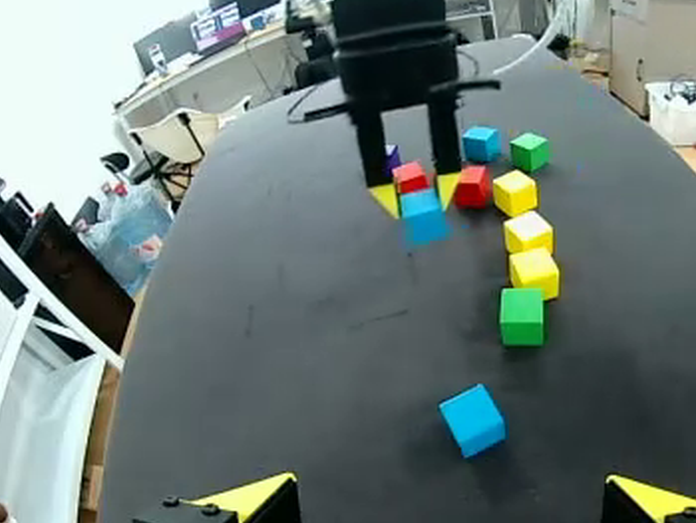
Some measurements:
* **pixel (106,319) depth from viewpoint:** 171.5 cm
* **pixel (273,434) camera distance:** 30.2 cm
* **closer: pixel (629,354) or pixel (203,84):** Pixel (629,354)
